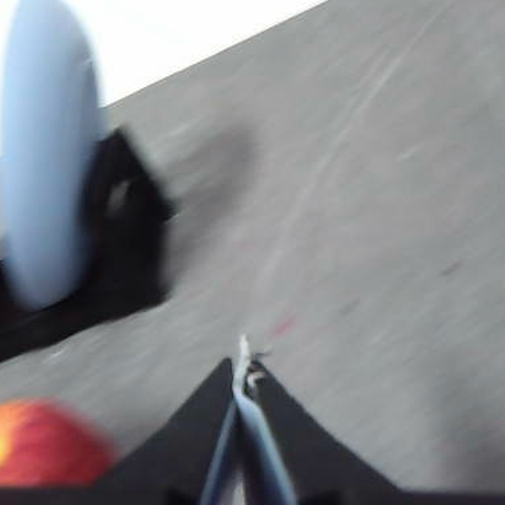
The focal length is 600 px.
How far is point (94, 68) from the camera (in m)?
0.36
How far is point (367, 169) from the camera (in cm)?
39.3
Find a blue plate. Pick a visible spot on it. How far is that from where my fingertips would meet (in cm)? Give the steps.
Where the fingertips would meet: pixel (241, 373), depth ≈ 13.4 cm
Blue plate: pixel (51, 125), depth ≈ 30.4 cm
Ahead = object depth - fingertip depth = 30.4 - 13.4 = 17.0 cm
Right of the fingertips ≈ -9.5 cm
Down from the fingertips ≈ -9.2 cm
Distance = √(ahead² + right² + down²) = √(17.0² + (-9.5)² + (-9.2)²) = 21.5 cm
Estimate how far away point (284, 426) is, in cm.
9.7
